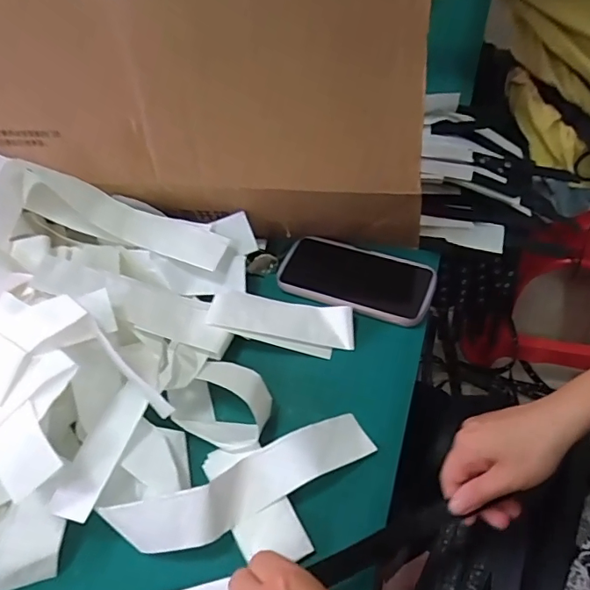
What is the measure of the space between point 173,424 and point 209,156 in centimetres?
27.0

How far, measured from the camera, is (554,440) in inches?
13.58

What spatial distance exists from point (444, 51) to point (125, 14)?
1.976 ft

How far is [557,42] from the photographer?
2.356ft

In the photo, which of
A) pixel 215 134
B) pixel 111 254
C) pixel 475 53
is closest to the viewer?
pixel 215 134

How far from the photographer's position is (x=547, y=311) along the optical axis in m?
1.373

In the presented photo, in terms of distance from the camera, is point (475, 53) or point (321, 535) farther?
point (475, 53)

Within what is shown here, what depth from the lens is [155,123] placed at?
52.4cm

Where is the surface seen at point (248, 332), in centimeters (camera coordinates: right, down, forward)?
(-4.6, 3.9, 50.7)

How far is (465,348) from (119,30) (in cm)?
100.4

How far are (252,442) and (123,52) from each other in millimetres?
383

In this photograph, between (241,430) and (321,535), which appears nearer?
(321,535)

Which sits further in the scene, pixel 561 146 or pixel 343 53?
pixel 561 146

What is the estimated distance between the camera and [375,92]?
1.543 feet

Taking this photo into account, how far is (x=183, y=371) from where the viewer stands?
0.472 m

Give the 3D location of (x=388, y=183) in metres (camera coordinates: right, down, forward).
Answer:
(0.094, -0.109, 0.492)

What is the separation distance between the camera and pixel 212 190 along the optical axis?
552 millimetres

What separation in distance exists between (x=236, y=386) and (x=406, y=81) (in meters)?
0.326

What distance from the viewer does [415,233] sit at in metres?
0.561

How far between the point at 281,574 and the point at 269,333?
0.260m

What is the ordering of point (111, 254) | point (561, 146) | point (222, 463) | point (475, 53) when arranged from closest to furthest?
point (222, 463), point (111, 254), point (561, 146), point (475, 53)

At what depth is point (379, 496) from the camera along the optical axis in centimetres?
41.6

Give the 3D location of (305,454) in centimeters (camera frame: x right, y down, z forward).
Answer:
(0.9, 13.9, 42.4)
